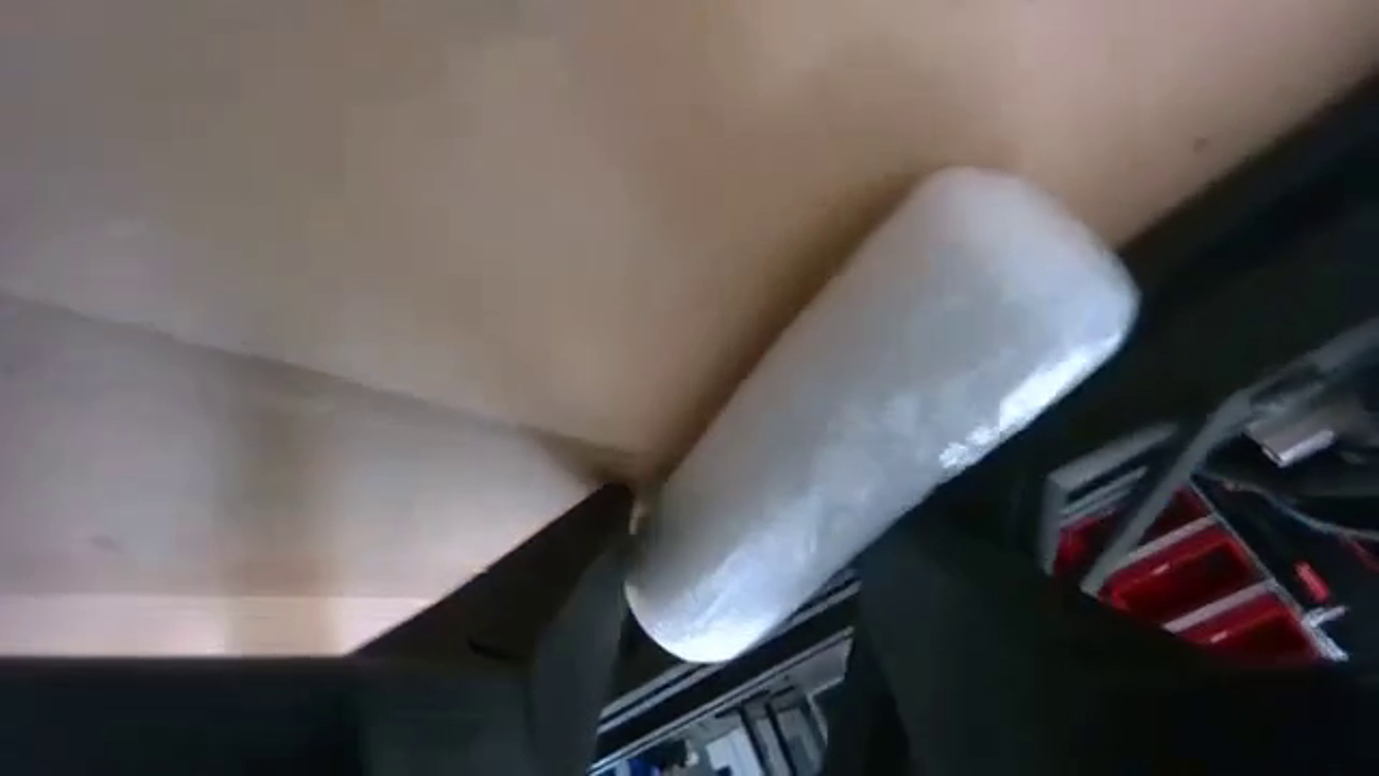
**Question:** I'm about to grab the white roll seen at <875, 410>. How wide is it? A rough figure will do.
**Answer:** 24 mm

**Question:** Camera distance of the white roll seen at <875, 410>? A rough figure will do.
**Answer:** 72 mm

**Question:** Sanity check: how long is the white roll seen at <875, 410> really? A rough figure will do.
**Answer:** 70 mm

